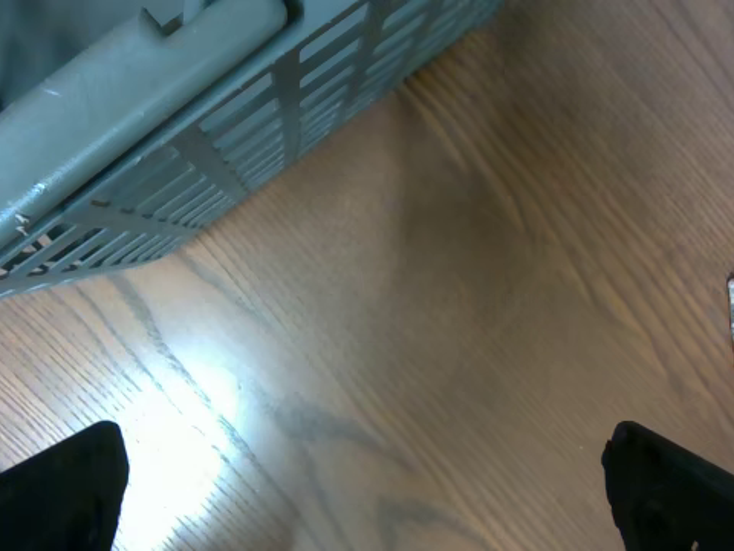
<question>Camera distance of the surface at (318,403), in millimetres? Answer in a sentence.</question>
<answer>From where the picture was taken, the surface at (318,403) is about 352 millimetres away.</answer>
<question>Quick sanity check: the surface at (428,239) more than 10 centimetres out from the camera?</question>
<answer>Yes.</answer>
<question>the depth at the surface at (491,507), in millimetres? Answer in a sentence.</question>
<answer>The surface at (491,507) has a depth from the camera of 363 millimetres.</answer>
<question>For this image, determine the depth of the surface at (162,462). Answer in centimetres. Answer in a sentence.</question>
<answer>In camera coordinates, the surface at (162,462) has a depth of 34.1 centimetres.</answer>
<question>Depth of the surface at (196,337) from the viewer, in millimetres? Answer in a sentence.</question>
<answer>The distance from the camera to the surface at (196,337) is 345 millimetres.</answer>
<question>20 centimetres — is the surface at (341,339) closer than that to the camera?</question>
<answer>No.</answer>
